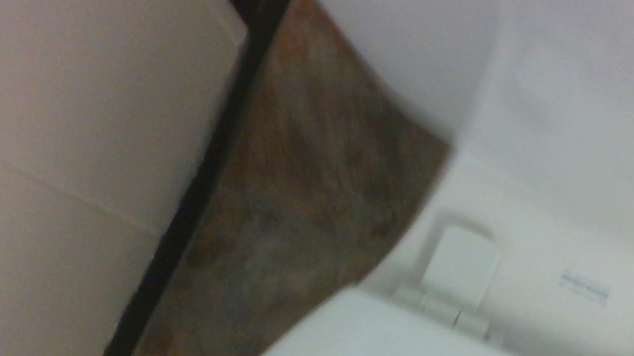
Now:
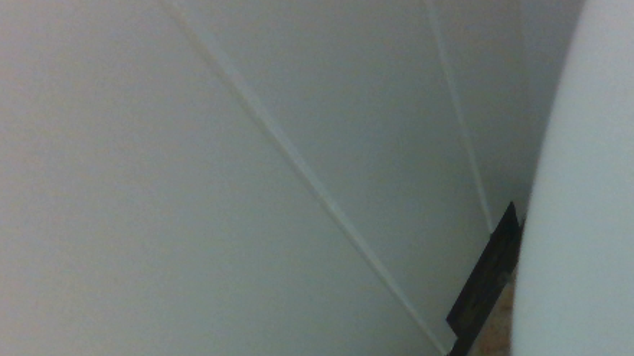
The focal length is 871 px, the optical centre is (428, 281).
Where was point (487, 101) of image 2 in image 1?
out of view
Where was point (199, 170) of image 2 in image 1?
out of view
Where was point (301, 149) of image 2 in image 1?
out of view
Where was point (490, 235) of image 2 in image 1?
out of view
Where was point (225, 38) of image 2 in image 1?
out of view
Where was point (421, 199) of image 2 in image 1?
out of view
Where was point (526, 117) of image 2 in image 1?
out of view
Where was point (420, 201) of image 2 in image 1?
out of view
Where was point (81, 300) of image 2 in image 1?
out of view
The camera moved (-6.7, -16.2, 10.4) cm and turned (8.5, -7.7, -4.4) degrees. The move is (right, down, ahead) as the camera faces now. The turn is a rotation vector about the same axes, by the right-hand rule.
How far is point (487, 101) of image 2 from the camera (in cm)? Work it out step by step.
In image 1: out of view, so can't triangulate
Depth by eye: about 56.0 cm
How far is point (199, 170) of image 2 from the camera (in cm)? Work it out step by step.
In image 1: out of view, so can't triangulate
Depth by eye: about 31.1 cm
